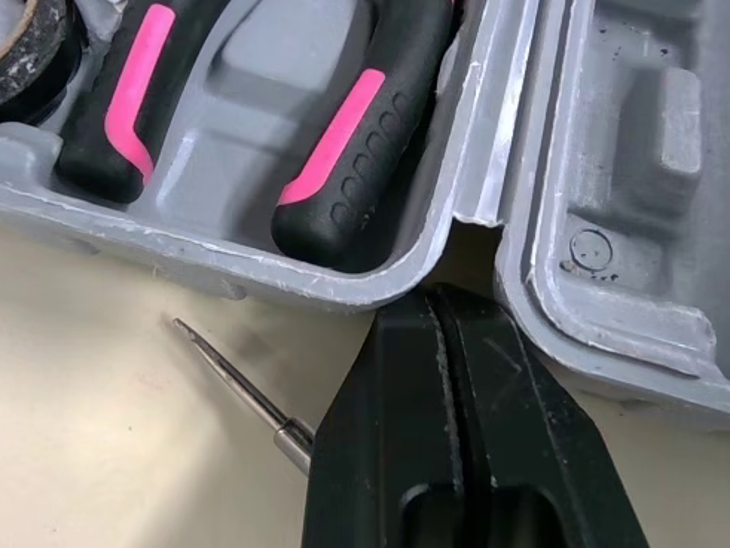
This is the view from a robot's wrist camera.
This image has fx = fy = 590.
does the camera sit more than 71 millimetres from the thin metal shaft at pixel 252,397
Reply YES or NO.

YES.

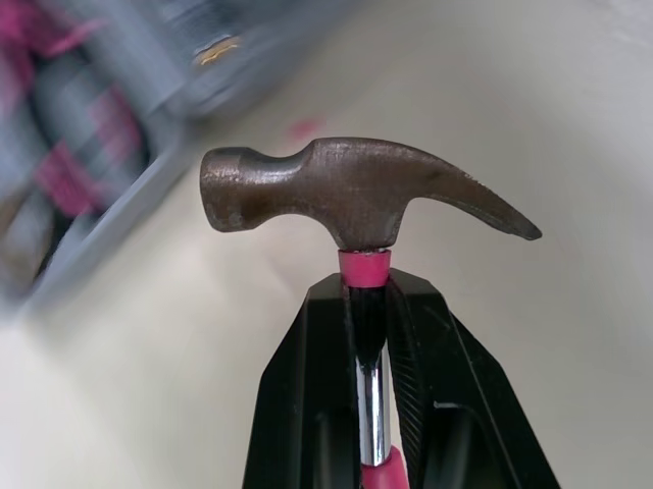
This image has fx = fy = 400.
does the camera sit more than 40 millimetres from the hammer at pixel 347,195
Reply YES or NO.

YES.

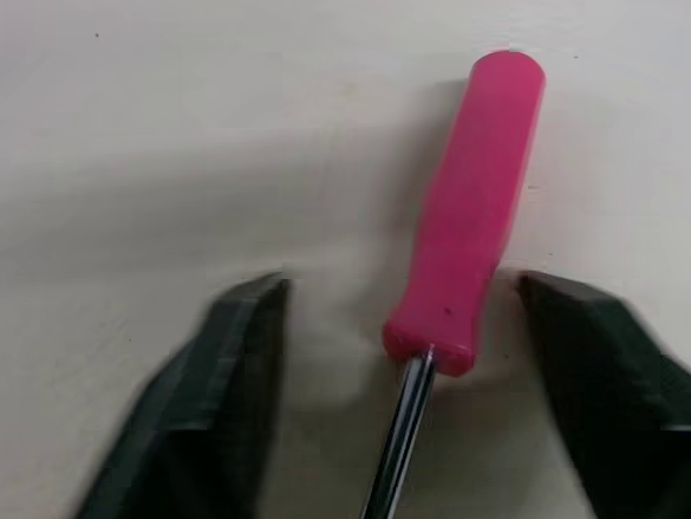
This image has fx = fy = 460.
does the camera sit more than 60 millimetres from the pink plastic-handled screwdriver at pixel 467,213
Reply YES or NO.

YES.

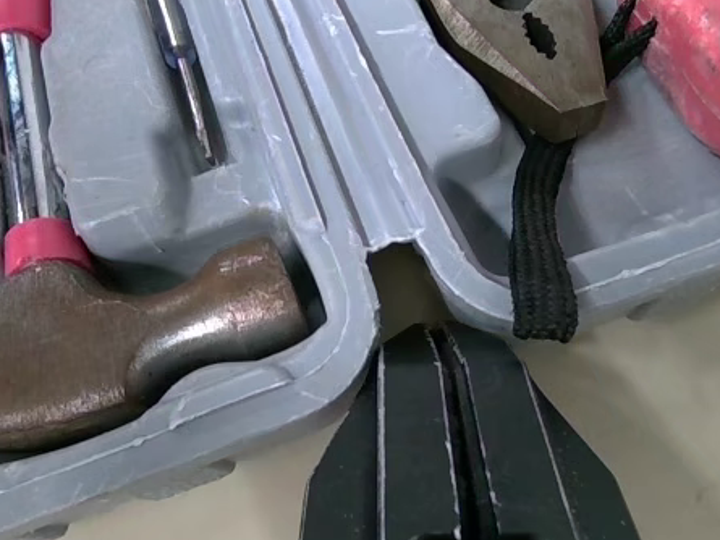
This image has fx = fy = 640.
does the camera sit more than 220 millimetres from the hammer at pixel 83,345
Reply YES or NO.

NO.

